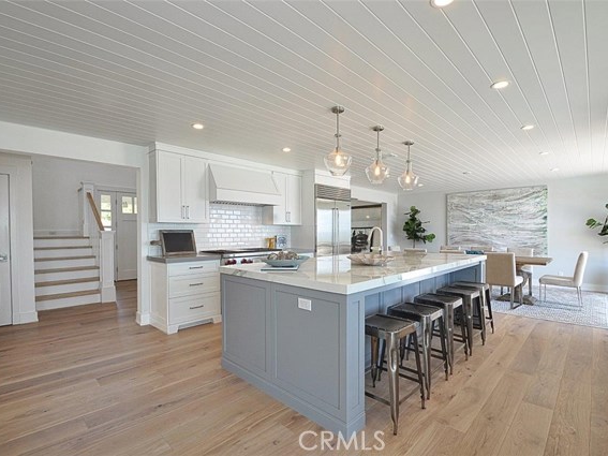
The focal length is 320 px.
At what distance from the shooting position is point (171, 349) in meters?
3.30

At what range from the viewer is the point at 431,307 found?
104 inches

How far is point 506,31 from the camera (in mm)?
1777

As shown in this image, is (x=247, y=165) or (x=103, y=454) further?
(x=247, y=165)

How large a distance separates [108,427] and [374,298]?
2.11 m

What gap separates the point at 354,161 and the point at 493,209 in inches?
193

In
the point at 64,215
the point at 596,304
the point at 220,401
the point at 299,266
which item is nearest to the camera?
the point at 220,401

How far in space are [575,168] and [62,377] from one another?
8.00 m

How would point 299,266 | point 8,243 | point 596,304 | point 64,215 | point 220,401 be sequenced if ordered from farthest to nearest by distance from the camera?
1. point 64,215
2. point 596,304
3. point 8,243
4. point 299,266
5. point 220,401

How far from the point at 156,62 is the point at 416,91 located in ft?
6.33

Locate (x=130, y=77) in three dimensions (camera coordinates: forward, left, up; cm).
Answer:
(228, 126, 109)

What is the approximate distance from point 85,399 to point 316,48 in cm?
292

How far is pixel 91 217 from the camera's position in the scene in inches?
267

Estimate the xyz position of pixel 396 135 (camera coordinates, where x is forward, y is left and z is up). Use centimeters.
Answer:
(368, -106, 107)

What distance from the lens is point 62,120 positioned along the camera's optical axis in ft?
10.3

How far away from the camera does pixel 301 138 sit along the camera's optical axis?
3.83m

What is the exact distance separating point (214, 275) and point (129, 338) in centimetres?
121

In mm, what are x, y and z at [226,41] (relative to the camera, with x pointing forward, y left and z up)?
(1860, 455, 1098)

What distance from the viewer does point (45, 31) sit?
1754mm

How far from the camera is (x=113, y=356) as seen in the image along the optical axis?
10.2 feet

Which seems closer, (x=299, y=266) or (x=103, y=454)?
(x=103, y=454)

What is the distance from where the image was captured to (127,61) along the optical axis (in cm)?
207

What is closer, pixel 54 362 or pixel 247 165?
pixel 54 362
